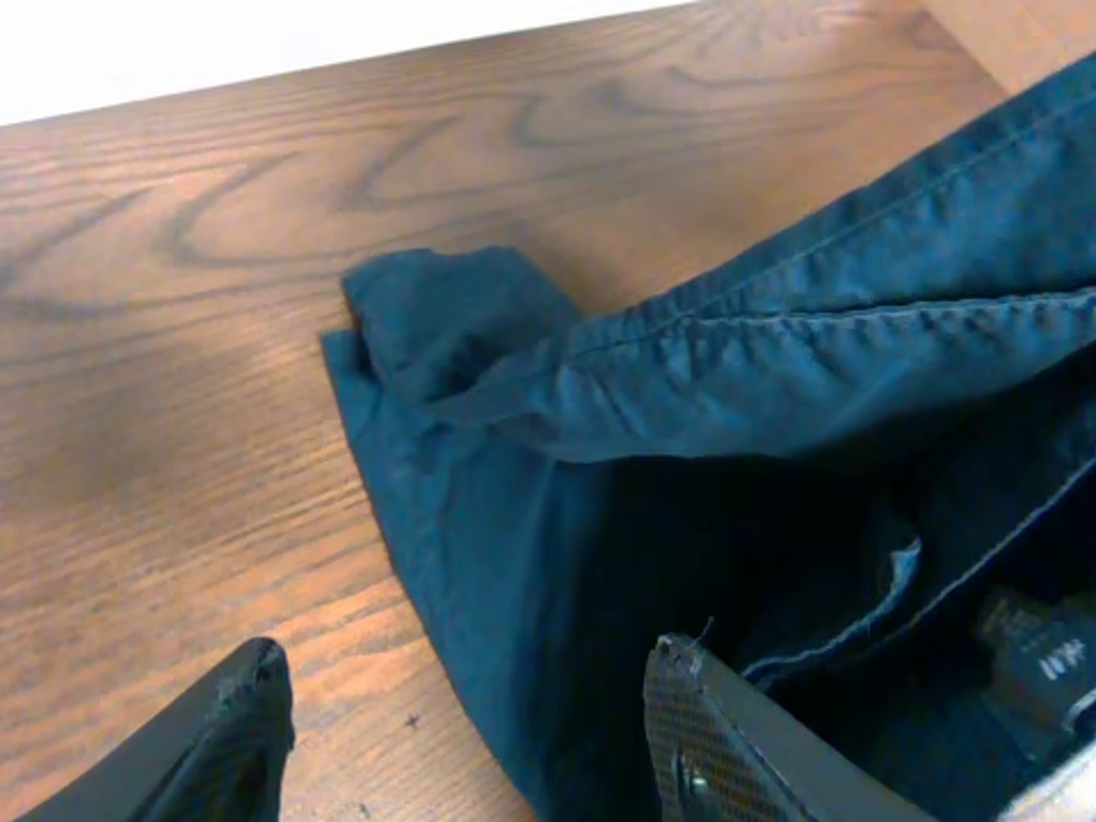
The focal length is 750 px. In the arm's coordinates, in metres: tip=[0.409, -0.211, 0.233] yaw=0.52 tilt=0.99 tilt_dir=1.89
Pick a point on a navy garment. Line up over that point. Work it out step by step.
Navy garment: at (823, 361)
Going straight down, the gripper lands at: (292, 771)
Gap right in the picture ≈ 0.114 m
Gap up in the picture ≈ 0.094 m
Picture right, in the arm's axes = (cos(yaw), sin(yaw)) = (cos(0.52), sin(0.52)) = (0.868, 0.497)
Picture up, in the arm's axes = (-sin(yaw), cos(yaw)) = (-0.497, 0.868)
Move = gap right × picture right + gap up × picture up = 0.114 × (0.868, 0.497) + 0.094 × (-0.497, 0.868) = (0.052, 0.138) m
Target = tip + move = (0.409, -0.211) + (0.052, 0.138) = (0.461, -0.073) m
Distance to move = √(0.052² + 0.138²) = 0.147 m
Lined up already (within 0.02 m)? 0.147 ≥ 0.02, so no
